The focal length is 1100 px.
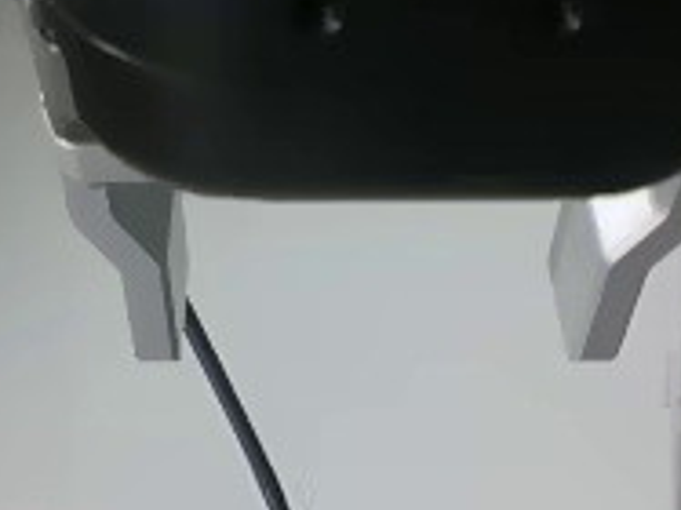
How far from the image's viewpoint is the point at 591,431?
349mm

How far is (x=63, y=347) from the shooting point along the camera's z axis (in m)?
0.414

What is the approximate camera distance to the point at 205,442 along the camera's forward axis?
0.371 m

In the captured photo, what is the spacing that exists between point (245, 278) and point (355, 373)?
0.067 meters

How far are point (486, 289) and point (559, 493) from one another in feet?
0.298

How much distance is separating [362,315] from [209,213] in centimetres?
9.1

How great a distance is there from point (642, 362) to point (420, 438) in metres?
0.078

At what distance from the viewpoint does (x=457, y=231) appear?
426 millimetres

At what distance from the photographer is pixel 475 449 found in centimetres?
35.0

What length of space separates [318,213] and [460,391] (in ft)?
0.361

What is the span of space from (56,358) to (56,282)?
0.143ft

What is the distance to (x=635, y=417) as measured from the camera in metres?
0.352

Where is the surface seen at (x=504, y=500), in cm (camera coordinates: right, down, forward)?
(4.9, 7.4, 33.4)

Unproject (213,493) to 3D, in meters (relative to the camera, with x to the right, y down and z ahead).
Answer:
(-0.041, 0.078, 0.356)

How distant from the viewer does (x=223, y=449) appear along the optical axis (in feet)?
1.211

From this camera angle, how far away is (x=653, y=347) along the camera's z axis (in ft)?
1.220

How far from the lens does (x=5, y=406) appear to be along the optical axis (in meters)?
0.396

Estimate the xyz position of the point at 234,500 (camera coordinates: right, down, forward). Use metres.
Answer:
(-0.034, 0.079, 0.352)
